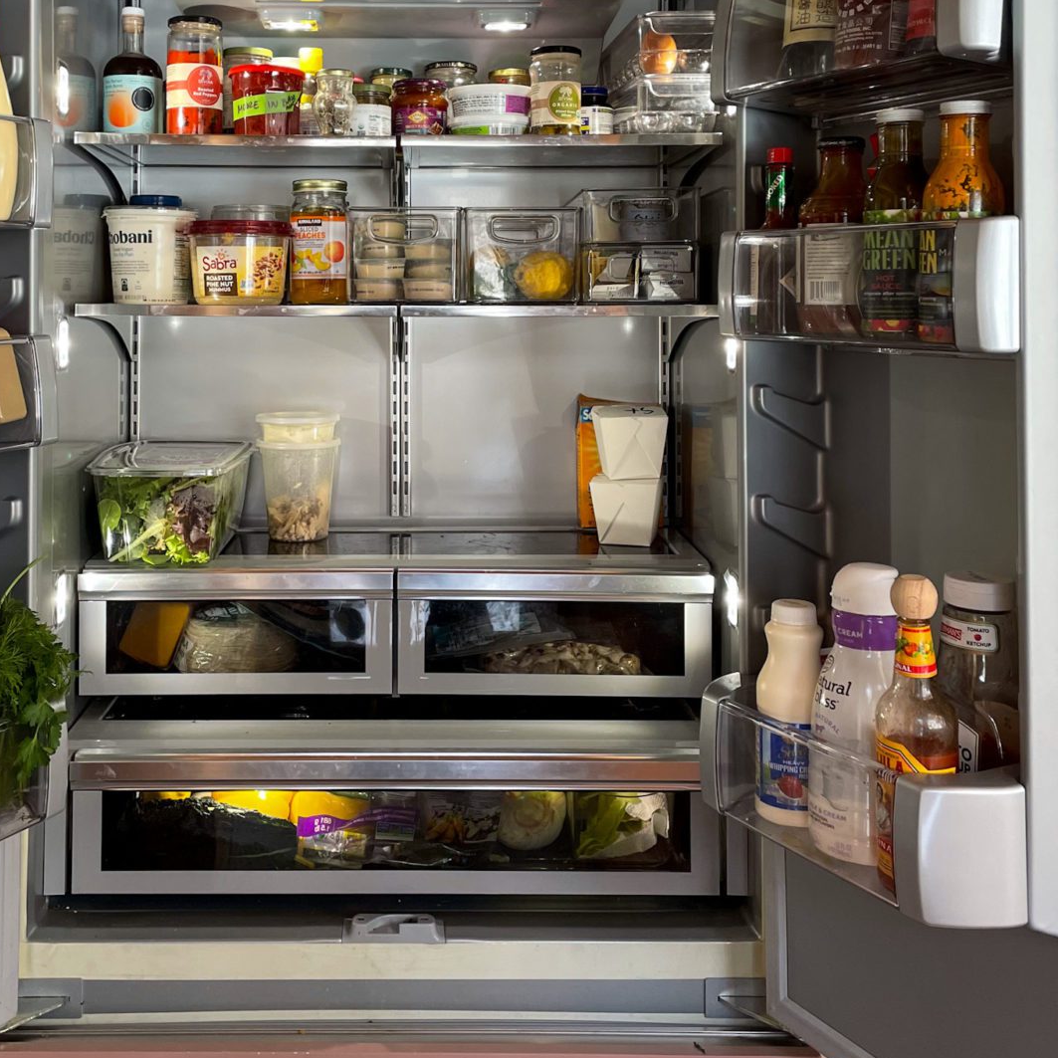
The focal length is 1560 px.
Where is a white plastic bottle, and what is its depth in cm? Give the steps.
Position in the image: (851, 709)
Edges: (839, 858), (867, 565)
Size in the image = √((867 − 839)² + (858 − 565)²) = 294 px
Physical size ≈ 22.3 cm
Depth = focal length × physical size / size in the image = 1560 × 22.3 / 294 = 118.3 cm
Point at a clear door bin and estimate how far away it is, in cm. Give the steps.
Position in the image: (872, 815)
Edges: (700, 739), (1025, 889)
Size in the image = √((1025 − 700)² + (889 − 739)²) = 358 px
Physical size ≈ 25.8 cm
Depth = focal length × physical size / size in the image = 1560 × 25.8 / 358 = 112.4 cm
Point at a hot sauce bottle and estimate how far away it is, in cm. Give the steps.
Position in the image: (912, 714)
Edges: (893, 889), (922, 576)
Size in the image = √((922 − 893)² + (889 − 576)²) = 314 px
Physical size ≈ 22.5 cm
Depth = focal length × physical size / size in the image = 1560 × 22.5 / 314 = 111.8 cm
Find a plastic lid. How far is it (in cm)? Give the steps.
Position in the image: (170, 459)
Edges: (87, 467), (251, 452)
Size in the image = √((251 − 87)² + (467 − 452)²) = 165 px
Physical size ≈ 16.7 cm
Depth = focal length × physical size / size in the image = 1560 × 16.7 / 165 = 157.9 cm
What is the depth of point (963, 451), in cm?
123.7
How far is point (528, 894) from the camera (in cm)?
151.0
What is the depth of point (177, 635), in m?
1.53
